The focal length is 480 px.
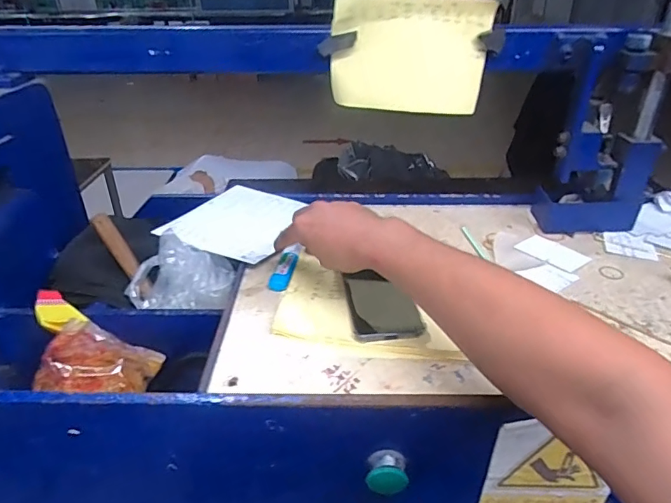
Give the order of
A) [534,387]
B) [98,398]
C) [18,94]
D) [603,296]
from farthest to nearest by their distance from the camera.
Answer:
[18,94] → [603,296] → [98,398] → [534,387]

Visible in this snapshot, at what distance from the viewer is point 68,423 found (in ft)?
1.48

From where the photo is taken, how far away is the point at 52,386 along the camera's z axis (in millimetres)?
554

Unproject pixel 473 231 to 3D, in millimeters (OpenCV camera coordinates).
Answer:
(210, -30, 730)

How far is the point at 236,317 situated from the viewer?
0.55 meters

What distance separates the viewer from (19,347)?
0.61 metres

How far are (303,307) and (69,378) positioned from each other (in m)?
0.28

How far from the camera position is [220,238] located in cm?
69.2

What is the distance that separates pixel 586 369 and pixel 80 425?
437 millimetres

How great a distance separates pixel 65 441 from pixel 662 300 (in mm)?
674

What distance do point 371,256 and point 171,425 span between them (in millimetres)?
244

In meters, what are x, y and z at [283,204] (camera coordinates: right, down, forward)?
(-0.086, -0.078, 0.789)

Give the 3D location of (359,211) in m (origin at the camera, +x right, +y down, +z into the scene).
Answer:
(0.025, -0.041, 0.494)

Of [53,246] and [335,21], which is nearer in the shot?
[335,21]

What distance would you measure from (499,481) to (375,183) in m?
1.78

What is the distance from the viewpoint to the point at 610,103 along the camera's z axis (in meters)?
0.65

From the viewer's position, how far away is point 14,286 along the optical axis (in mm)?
610

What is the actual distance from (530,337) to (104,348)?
47.0cm

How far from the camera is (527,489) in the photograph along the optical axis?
48.9 centimetres

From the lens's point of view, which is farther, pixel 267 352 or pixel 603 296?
pixel 603 296

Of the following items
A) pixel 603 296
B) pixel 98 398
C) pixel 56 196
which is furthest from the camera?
pixel 56 196

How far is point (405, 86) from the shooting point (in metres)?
0.68

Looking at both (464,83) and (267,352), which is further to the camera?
(464,83)
